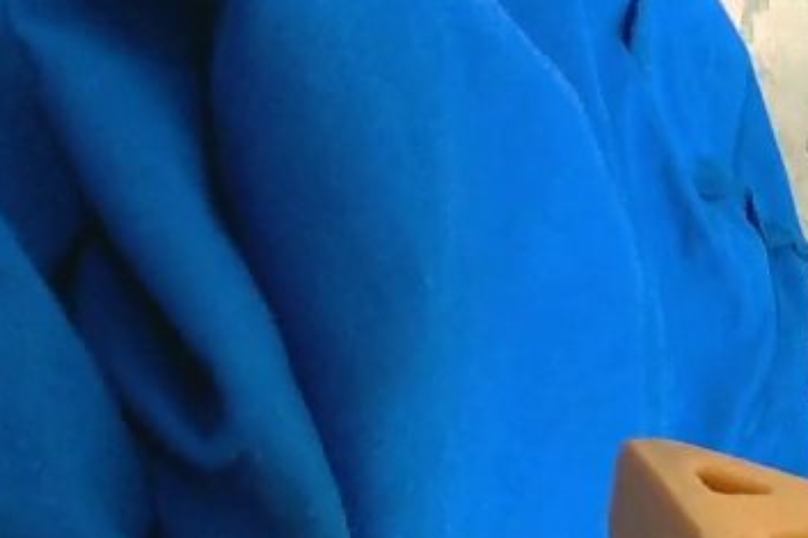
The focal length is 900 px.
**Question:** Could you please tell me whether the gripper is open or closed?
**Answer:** I can't tell whether it is open or closed, because only part of one finger is visible.

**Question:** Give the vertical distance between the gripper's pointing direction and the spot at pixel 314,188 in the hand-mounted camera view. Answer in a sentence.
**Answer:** I'd say 28 millimeters up.

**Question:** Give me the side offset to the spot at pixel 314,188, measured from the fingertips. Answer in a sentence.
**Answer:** It's 5 millimeters to the left.

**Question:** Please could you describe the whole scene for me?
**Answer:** A close-up of bright blue fabric with soft folds and some seams fills most of the view, with darker shadows on the left. An orange-tan piece with a small hole in it pokes in at the lower right. A bit of pale, off-white surface shows in the upper right corner.

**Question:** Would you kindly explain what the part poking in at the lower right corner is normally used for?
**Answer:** It appears to be a gripper finger, which is normally used for grasping and holding objects.

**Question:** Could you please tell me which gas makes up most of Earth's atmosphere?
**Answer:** Nitrogen

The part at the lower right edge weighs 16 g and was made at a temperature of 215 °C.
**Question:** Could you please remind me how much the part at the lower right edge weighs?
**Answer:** 16 g

